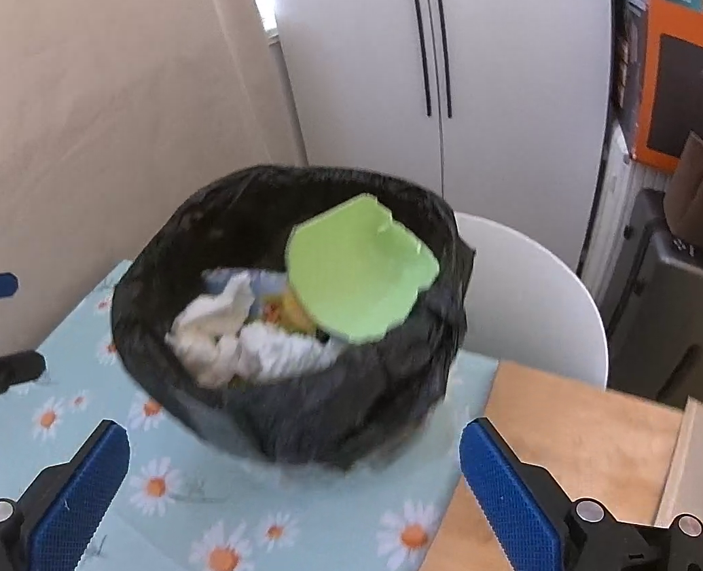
> whether point (x=549, y=438) is farther from the viewer than point (x=198, y=113)
True or false?
False
> Depth estimate for point (x=231, y=564), please. Use a full sentence.
In this image, the depth of point (x=231, y=564) is roughly 11.2 inches.
> Any idea how far point (x=474, y=320) is from point (x=638, y=354)? Use a full sentence.
The straight-line distance between point (x=474, y=320) and point (x=638, y=354) is 24.3 inches.
> i need the depth for point (x=638, y=354)
Use a full sentence.
Measured from the camera, point (x=638, y=354) is 30.5 inches away.
> How much distance separates the camera from point (x=474, y=320)? Use a full sentence.
The image puts point (x=474, y=320) at a depth of 18.1 inches.
